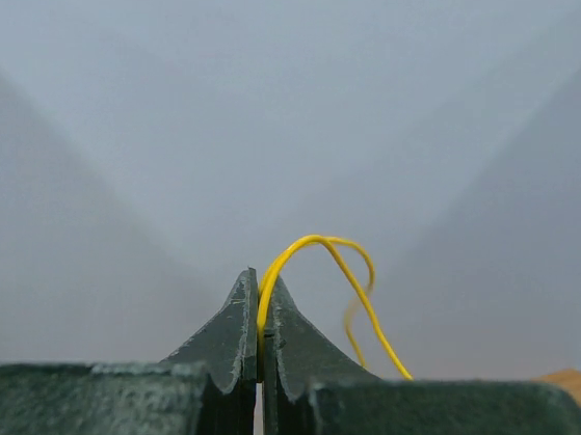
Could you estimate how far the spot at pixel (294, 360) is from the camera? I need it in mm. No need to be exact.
78 millimetres.
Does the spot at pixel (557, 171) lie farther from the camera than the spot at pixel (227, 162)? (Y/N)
Y.
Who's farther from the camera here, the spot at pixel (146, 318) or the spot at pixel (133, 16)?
The spot at pixel (146, 318).
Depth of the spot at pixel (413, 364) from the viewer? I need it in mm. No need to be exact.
879 millimetres.
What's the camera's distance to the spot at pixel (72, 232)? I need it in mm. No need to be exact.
581 millimetres.
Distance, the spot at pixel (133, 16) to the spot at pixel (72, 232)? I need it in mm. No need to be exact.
283 millimetres.
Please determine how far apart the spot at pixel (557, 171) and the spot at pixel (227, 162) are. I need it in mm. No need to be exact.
582 millimetres.
